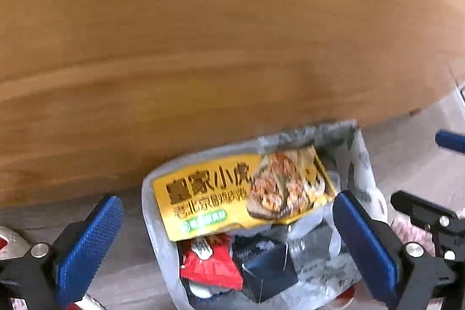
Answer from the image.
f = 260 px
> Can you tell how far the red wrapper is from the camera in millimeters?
roughly 236 mm
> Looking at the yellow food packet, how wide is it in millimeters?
roughly 72 mm
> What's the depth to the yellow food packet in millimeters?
roughly 236 mm
